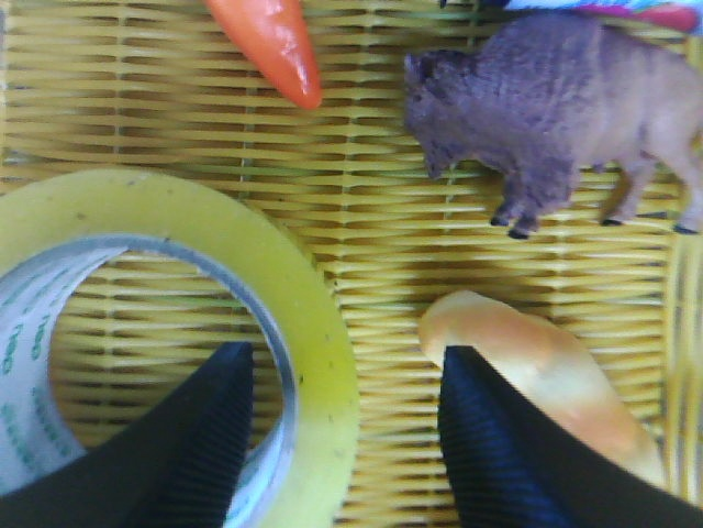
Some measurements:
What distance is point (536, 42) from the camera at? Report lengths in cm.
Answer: 14.6 centimetres.
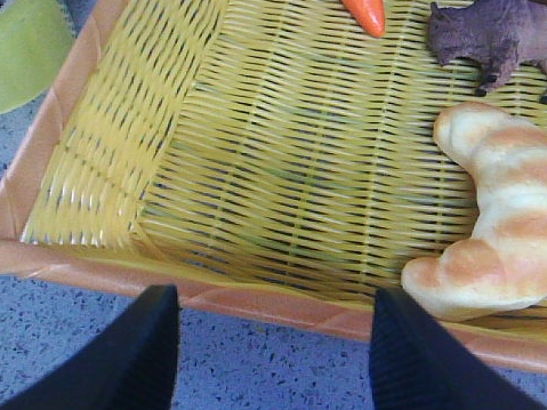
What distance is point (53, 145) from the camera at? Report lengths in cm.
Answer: 22.1 centimetres.
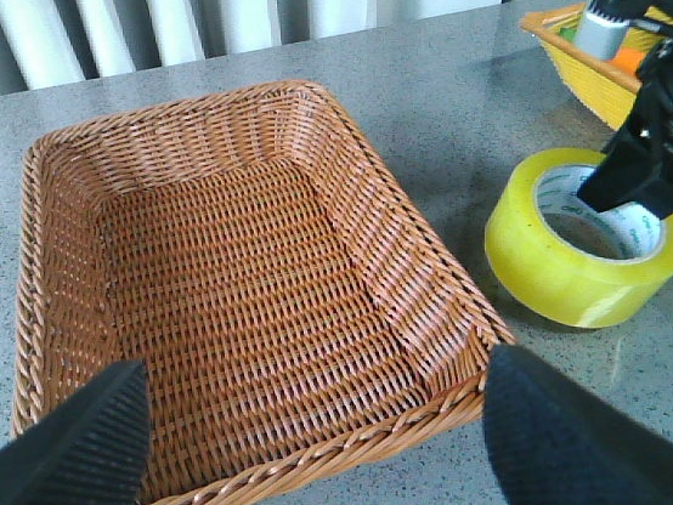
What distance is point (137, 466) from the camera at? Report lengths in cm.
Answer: 9.9 centimetres.
